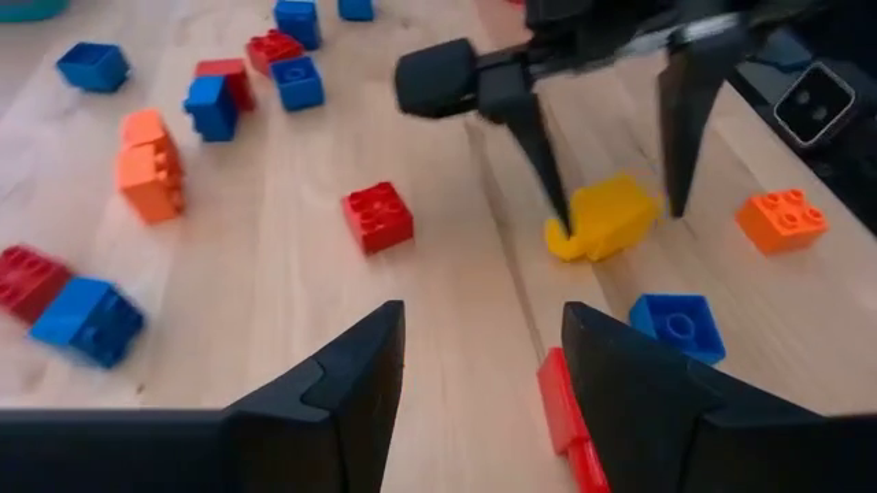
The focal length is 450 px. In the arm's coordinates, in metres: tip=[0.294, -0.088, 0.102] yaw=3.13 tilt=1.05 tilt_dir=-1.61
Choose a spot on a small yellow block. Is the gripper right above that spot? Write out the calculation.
Small yellow block: pixel (613, 210)
Where the gripper would land: (454, 454)
Error right in the picture: about 0.085 m
Error up in the picture: about 0.114 m
Picture right, in the arm's axes = (cos(yaw), sin(yaw)) = (cos(3.13), sin(3.13)) = (-1.000, 0.012)
Picture up, in the arm's axes = (-sin(yaw), cos(yaw)) = (-0.012, -1.000)
Move = error right * picture right + error up * picture up = 0.085 * (-1.000, 0.012) + 0.114 * (-0.012, -1.000) = (-0.086, -0.113) m
Goal = tip + move = (0.294, -0.088) + (-0.086, -0.113) = (0.208, -0.201) m
Length of the move = sqrt((-0.086)^2 + (-0.113)^2) = 0.142 m
Lined up (within 0.02 m)? 0.142 >= 0.02, so no
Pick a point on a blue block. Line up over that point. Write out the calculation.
Blue block: pixel (672, 317)
Where the gripper would land: (454, 454)
Error right in the picture: about 0.104 m
Error up in the picture: about 0.056 m
Picture right, in the arm's axes = (cos(yaw), sin(yaw)) = (cos(3.13), sin(3.13)) = (-1.000, 0.012)
Picture up, in the arm's axes = (-sin(yaw), cos(yaw)) = (-0.012, -1.000)
Move = error right * picture right + error up * picture up = 0.104 * (-1.000, 0.012) + 0.056 * (-0.012, -1.000) = (-0.105, -0.055) m
Goal = tip + move = (0.294, -0.088) + (-0.105, -0.055) = (0.189, -0.143) m
Length of the move = sqrt((-0.105)^2 + (-0.055)^2) = 0.119 m
Lined up before the move (within 0.02 m)? 0.119 >= 0.02, so no
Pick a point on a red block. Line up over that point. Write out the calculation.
Red block: pixel (376, 211)
Where the gripper would land: (454, 454)
Error right in the picture: about -0.043 m
Error up in the picture: about 0.121 m
Picture right, in the arm's axes = (cos(yaw), sin(yaw)) = (cos(3.13), sin(3.13)) = (-1.000, 0.012)
Picture up, in the arm's axes = (-sin(yaw), cos(yaw)) = (-0.012, -1.000)
Move = error right * picture right + error up * picture up = -0.043 * (-1.000, 0.012) + 0.121 * (-0.012, -1.000) = (0.042, -0.122) m
Goal = tip + move = (0.294, -0.088) + (0.042, -0.122) = (0.336, -0.210) m
Length of the move = sqrt(0.042^2 + (-0.122)^2) = 0.129 m
Lined up before the move (within 0.02 m)? 0.129 >= 0.02, so no
